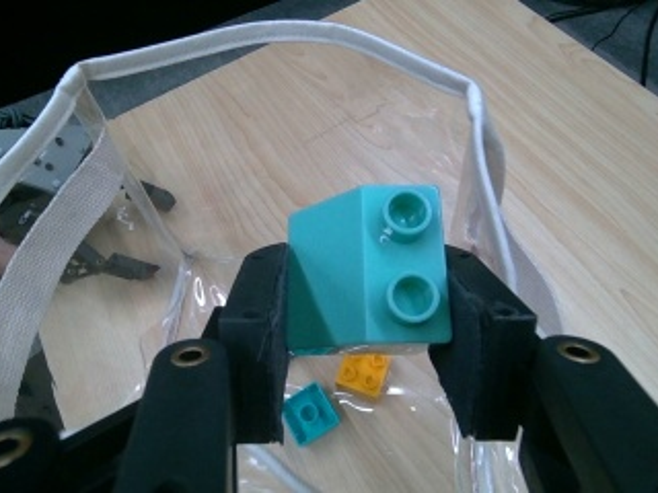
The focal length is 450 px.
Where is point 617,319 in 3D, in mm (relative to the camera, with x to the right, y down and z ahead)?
(217, 55, 340)

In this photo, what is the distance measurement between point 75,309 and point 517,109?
448mm

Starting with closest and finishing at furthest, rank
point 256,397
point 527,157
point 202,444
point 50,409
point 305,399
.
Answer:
point 202,444 < point 256,397 < point 305,399 < point 50,409 < point 527,157

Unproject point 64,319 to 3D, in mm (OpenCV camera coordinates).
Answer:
(-223, 62, 370)

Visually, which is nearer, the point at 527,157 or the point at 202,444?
the point at 202,444

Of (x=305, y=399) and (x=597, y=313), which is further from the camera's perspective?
(x=597, y=313)

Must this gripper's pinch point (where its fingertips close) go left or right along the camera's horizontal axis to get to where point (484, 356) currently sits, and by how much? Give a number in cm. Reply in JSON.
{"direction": "right", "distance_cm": 1.9}

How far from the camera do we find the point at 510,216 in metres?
0.388

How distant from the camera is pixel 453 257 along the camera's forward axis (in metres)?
0.093

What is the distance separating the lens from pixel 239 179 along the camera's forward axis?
0.425 meters

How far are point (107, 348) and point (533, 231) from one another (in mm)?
364

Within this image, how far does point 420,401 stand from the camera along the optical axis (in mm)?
321

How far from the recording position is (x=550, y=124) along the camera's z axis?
431 mm

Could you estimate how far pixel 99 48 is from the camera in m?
1.221

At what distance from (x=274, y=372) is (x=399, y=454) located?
0.269 metres

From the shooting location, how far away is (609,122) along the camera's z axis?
428mm

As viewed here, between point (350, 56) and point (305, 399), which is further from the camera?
point (350, 56)

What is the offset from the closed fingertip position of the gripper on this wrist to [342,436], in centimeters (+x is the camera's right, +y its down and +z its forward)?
(0.3, 12.7, 20.1)

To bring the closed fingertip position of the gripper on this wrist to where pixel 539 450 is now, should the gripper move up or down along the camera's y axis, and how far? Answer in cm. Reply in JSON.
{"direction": "down", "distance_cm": 2.5}

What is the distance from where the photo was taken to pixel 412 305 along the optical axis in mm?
82

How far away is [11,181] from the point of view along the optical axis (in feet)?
0.614

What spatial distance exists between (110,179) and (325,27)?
5.46 inches

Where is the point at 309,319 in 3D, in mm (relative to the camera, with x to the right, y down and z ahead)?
(-4, 15, 91)

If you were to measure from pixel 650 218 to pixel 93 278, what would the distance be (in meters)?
0.478

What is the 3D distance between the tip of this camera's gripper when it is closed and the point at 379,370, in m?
0.216

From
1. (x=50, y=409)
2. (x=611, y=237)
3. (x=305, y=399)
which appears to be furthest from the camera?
(x=611, y=237)

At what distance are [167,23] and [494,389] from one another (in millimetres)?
1444
